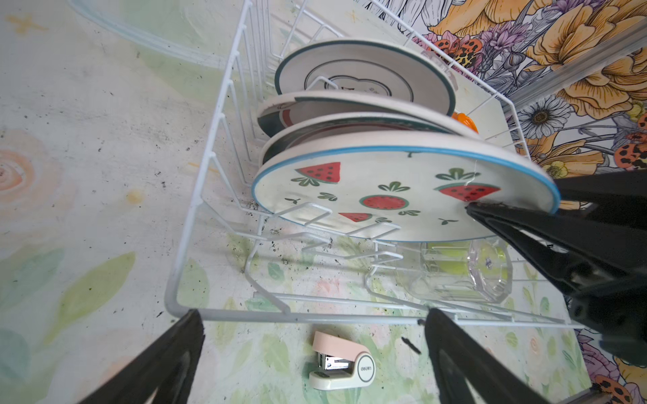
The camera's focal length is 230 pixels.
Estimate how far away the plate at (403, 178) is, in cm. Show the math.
Actual size ≈ 18.4 cm
Edges: (253, 182), (557, 189)
Size in the image = √((557 - 253)² + (189 - 182)²) = 304 px
Distance = focal length × actual size / size in the image = 230 × 18.4 / 304 = 13.9 cm
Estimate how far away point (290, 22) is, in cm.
36.5
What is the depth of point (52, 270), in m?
0.163
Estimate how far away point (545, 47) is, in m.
0.591
